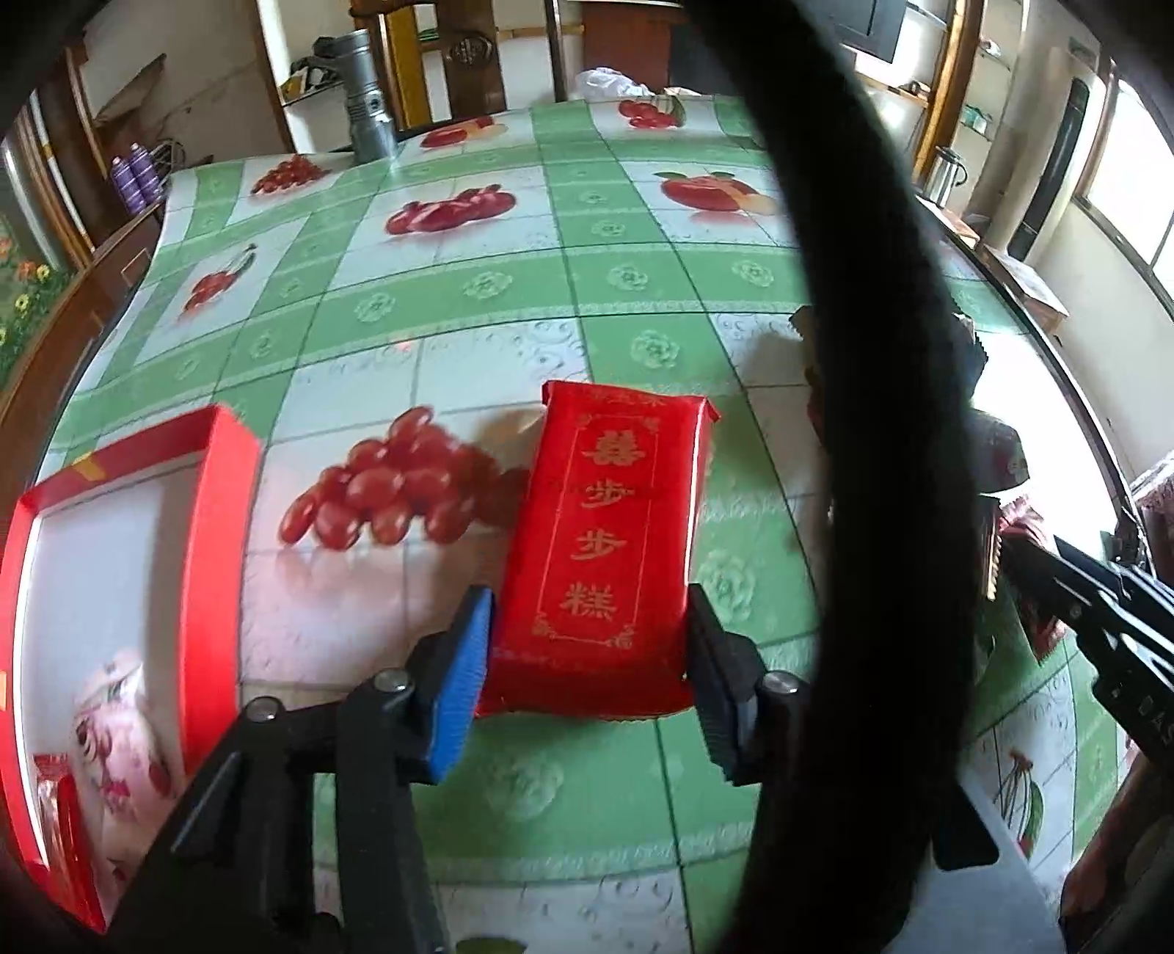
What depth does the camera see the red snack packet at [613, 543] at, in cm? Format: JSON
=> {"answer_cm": 11.5}
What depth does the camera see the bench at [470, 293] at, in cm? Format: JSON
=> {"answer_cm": 19.8}
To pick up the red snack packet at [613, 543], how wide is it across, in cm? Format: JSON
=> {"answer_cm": 4.6}
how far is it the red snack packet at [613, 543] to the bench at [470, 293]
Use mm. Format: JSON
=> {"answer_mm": 148}
